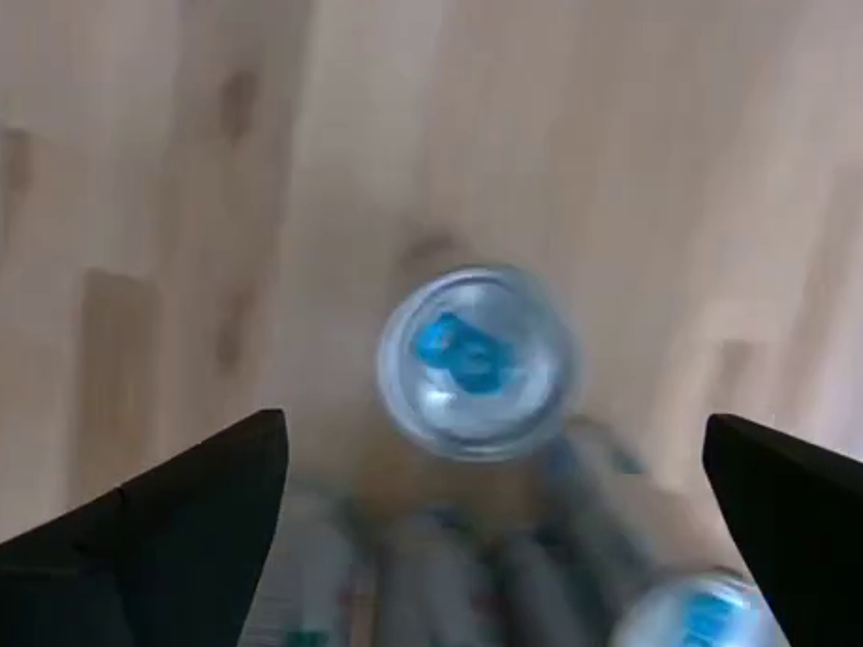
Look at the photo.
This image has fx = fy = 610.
Q: How far should I advance the hand so its fingertips are level with the canned beverage at (476, 348)?
A: roughly 5.6 centimetres
